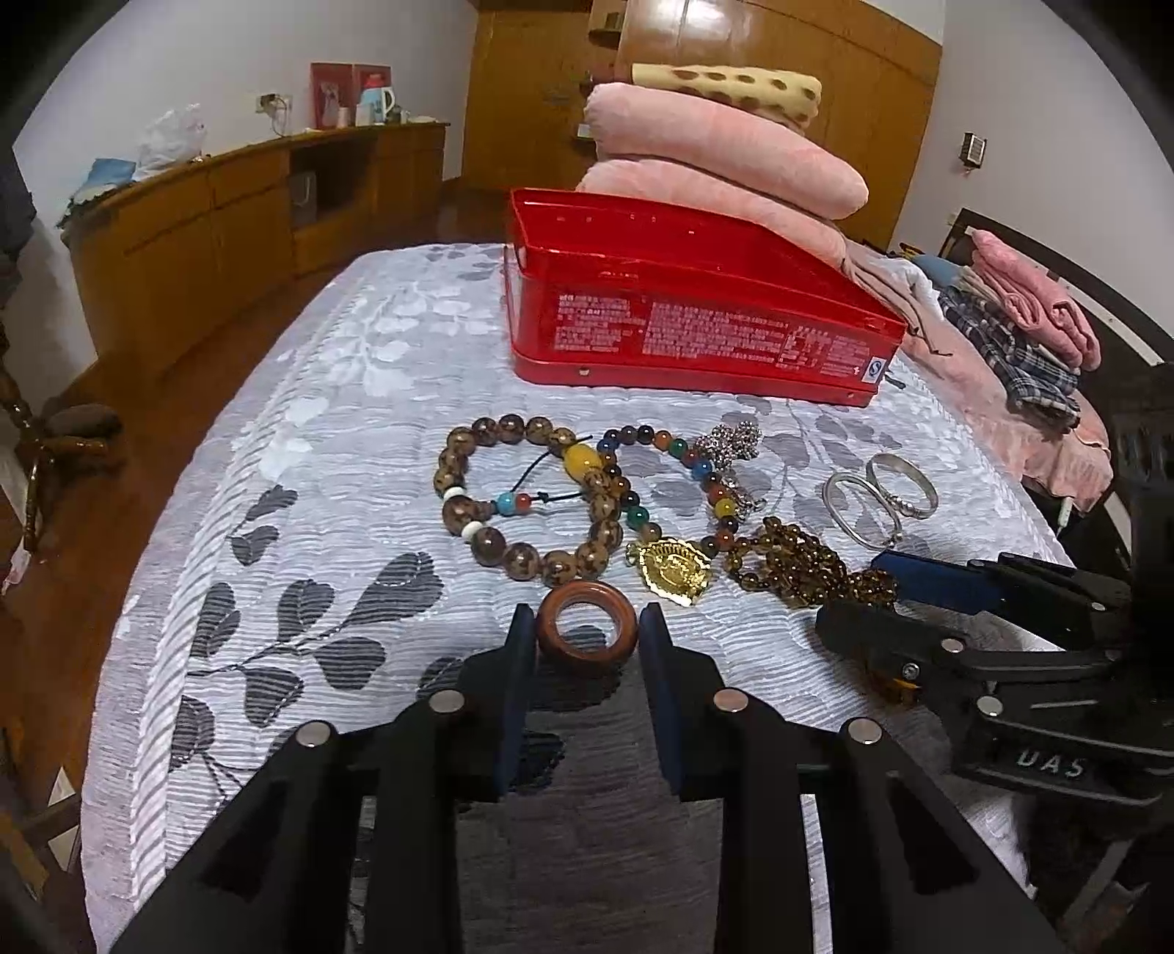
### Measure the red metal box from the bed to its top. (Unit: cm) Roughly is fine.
7 cm.

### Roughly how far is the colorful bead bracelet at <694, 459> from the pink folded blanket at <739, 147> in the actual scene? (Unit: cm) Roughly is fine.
90 cm.

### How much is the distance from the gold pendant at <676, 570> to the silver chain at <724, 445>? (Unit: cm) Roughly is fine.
8 cm.

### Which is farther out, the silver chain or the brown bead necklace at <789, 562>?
The silver chain.

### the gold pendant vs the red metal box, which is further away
The red metal box.

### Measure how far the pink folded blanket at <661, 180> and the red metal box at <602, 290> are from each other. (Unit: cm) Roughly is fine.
84 cm.

